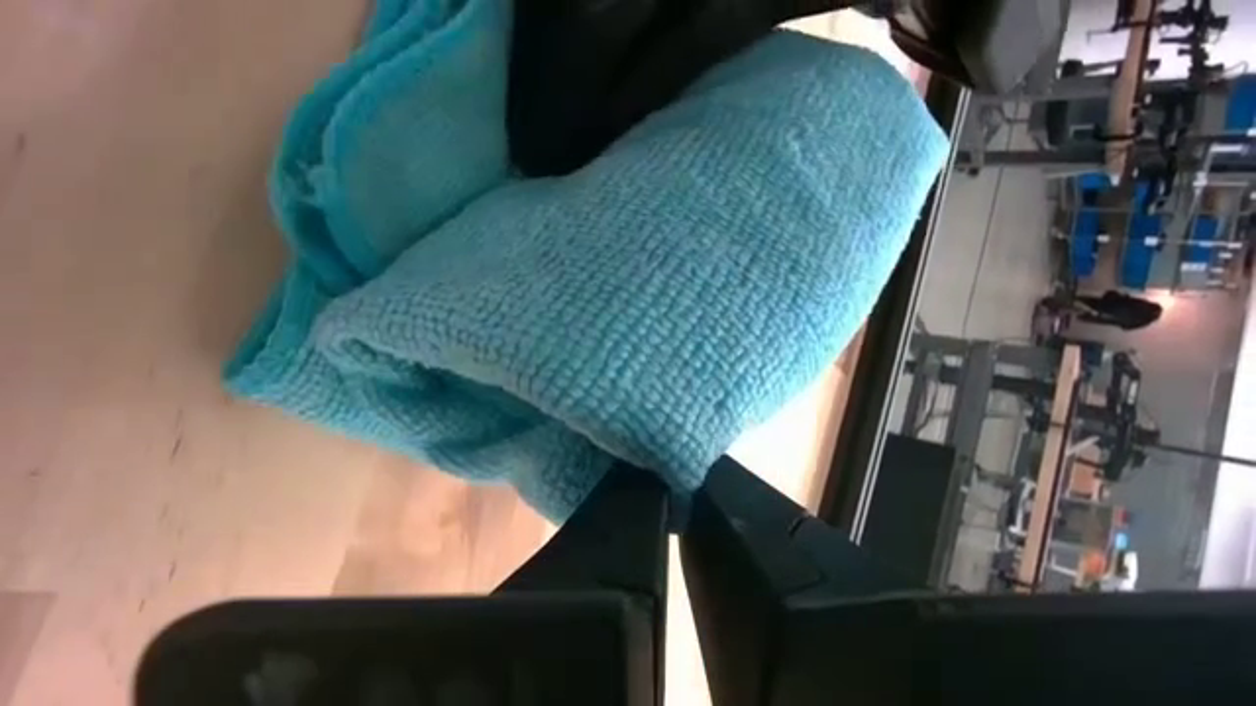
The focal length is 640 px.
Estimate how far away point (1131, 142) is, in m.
2.802
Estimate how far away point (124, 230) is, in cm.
9.0
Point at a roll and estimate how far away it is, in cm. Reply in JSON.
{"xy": [648, 275], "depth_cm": 9.3}
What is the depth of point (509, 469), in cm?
10.9
